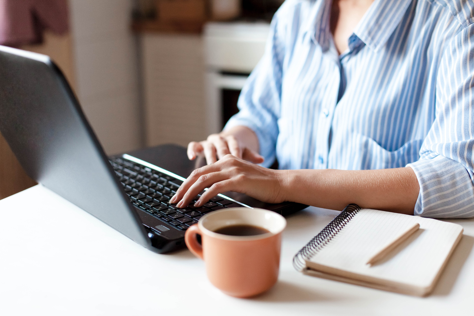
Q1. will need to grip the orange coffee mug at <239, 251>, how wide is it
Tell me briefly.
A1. The orange coffee mug at <239, 251>: about 10.4 cm.

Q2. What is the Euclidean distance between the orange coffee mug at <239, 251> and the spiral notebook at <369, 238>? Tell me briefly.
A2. About 20.2 cm, straight-line.

